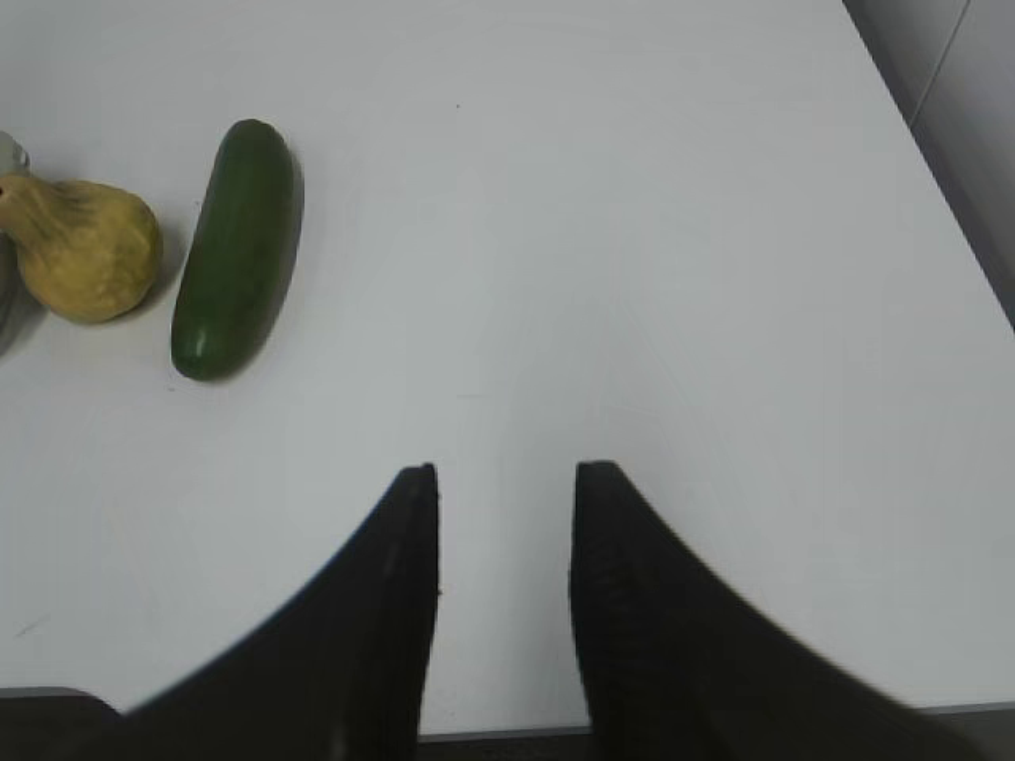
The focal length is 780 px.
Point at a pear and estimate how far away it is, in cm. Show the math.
Position in the image: (88, 244)
Endpoints: (80, 181), (80, 322)
Span in the image = 322 - 181 = 141 px
Real span ≈ 7.2 cm
Depth = focal length * real span / span in the image = 780 * 7.2 / 141 = 39.8 cm
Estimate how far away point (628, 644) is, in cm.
8.3
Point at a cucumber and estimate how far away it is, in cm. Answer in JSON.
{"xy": [235, 244], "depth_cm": 40.8}
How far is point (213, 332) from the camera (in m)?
0.383
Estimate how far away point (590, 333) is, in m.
0.415
